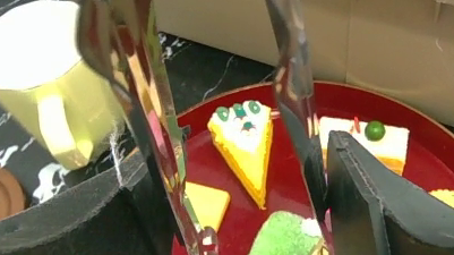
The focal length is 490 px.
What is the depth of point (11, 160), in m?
0.403
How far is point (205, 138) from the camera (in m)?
0.399
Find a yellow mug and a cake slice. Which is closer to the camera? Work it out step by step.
Yellow mug: pixel (28, 68), depth ≈ 31.4 cm
Cake slice: pixel (239, 125), depth ≈ 36.1 cm
Depths: 31.4 < 36.1
Closer: yellow mug
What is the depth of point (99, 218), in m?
0.083
